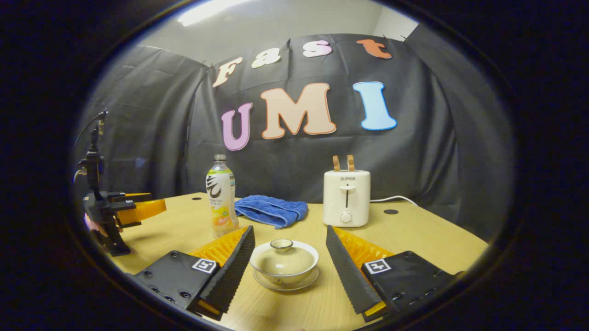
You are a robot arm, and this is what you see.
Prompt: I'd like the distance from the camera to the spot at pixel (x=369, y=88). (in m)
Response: The depth is 0.61 m.

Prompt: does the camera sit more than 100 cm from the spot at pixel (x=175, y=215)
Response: no

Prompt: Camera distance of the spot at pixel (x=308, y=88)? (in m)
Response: Roughly 0.73 m.

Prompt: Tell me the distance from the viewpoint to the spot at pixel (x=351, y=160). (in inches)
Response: The spot at pixel (x=351, y=160) sits about 19 in away.

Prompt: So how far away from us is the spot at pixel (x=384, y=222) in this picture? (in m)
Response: Depth: 0.38 m.

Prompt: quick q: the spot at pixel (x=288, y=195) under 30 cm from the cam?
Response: no

